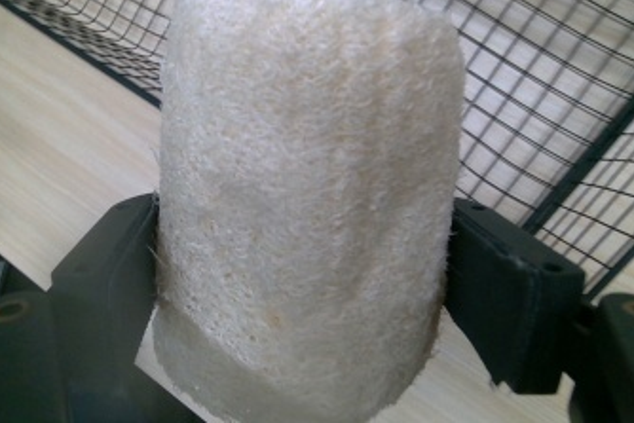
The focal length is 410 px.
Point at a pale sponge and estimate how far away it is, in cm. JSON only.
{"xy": [312, 76], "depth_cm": 6.3}
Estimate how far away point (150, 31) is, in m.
0.27
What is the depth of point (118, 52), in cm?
24.6
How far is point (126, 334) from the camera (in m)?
0.07
